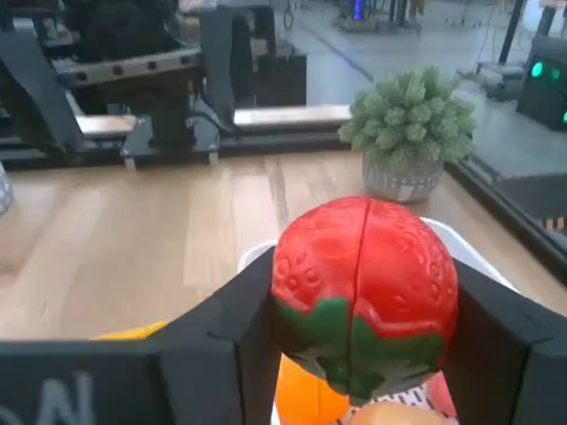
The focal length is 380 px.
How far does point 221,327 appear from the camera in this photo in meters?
0.06

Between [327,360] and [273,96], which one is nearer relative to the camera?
[327,360]

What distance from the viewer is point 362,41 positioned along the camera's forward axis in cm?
453.4

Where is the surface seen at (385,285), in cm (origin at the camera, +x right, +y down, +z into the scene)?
(1.9, 1.4, 7.0)

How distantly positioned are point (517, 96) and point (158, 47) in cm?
397.0

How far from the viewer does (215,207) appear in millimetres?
444

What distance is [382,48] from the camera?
168.81 inches

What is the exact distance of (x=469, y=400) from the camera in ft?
0.25

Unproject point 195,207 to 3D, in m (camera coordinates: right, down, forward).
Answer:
(-0.099, -0.006, 0.444)

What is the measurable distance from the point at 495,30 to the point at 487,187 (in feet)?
15.87

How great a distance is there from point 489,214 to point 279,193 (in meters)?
0.25

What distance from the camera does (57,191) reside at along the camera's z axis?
0.48 meters

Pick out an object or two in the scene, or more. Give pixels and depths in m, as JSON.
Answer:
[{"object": "red toy strawberry", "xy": [365, 294], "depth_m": 0.070}]

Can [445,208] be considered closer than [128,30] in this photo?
No

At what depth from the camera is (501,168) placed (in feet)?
7.55

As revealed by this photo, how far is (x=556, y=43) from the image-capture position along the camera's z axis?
2.94m

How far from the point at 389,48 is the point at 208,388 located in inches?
189.34

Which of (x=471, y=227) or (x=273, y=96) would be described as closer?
(x=471, y=227)
